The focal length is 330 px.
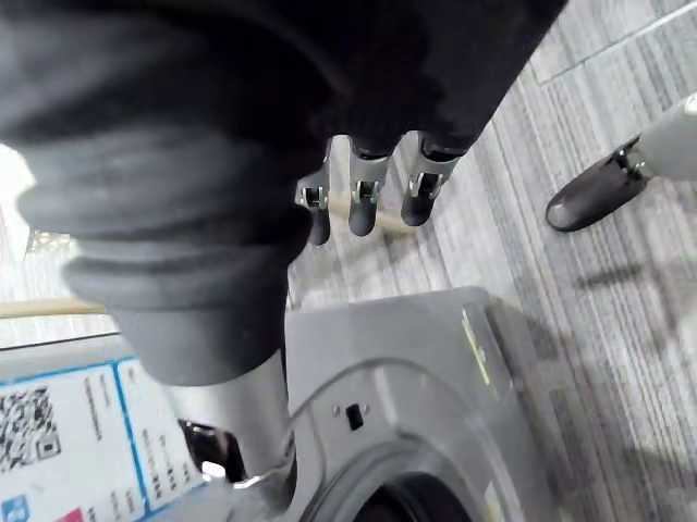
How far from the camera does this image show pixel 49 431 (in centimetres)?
13.8

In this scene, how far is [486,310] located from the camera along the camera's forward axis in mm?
577

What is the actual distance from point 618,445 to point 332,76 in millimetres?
656

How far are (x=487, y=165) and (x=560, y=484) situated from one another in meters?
0.537

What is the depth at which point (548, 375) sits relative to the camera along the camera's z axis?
0.526 metres

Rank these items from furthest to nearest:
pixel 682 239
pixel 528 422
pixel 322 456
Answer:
pixel 528 422 > pixel 682 239 > pixel 322 456

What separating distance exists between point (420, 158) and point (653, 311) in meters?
0.517

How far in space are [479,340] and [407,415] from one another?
24.8 centimetres

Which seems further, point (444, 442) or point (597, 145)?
point (597, 145)

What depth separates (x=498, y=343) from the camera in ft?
1.867

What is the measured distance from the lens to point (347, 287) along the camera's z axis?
760mm

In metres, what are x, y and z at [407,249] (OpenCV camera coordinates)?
(0.140, -0.050, 0.662)

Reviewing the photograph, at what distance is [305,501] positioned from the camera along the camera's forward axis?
206 mm

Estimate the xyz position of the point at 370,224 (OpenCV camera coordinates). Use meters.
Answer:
(0.020, -0.031, 0.201)

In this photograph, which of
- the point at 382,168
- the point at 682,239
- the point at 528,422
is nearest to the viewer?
the point at 382,168

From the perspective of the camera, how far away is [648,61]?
431 mm

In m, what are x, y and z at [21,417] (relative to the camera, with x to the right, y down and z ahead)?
(-0.135, 0.061, 0.138)

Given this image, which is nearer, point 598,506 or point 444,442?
point 444,442

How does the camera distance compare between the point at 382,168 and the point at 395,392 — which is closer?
the point at 382,168

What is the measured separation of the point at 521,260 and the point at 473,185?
15.3 centimetres

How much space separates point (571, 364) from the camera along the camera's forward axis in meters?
0.507

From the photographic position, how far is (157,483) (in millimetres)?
153

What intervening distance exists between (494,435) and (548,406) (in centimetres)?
16.3
